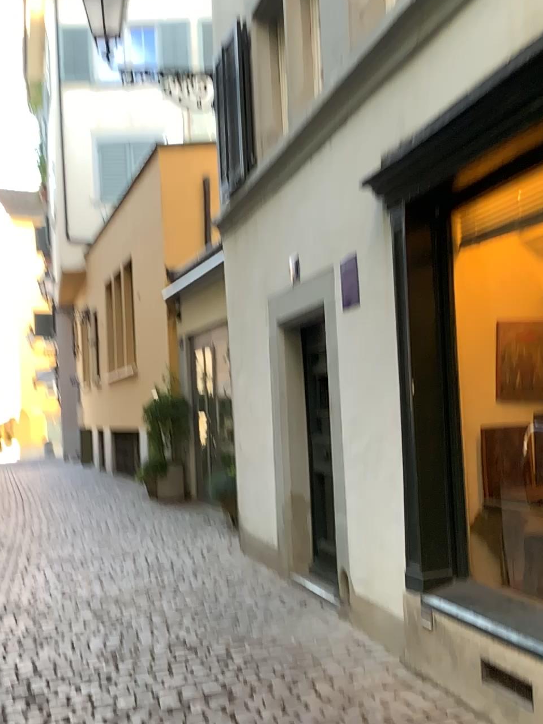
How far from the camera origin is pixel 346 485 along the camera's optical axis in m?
4.93

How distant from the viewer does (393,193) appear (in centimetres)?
422

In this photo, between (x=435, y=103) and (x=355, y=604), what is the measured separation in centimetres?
262

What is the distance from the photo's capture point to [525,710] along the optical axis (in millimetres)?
3250

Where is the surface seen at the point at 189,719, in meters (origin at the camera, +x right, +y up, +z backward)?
(-0.33, -1.45, -3.59)

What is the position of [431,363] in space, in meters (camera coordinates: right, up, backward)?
(0.74, -0.01, -4.24)

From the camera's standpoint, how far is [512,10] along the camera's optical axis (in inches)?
128

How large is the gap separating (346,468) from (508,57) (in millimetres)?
2409

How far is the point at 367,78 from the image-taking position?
4.51 meters

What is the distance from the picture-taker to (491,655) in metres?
3.48

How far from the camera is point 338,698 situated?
12.3ft

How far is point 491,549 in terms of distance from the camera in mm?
4278

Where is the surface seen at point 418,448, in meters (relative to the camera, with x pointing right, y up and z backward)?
(0.70, -0.41, -4.28)

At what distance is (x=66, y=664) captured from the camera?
14.6ft
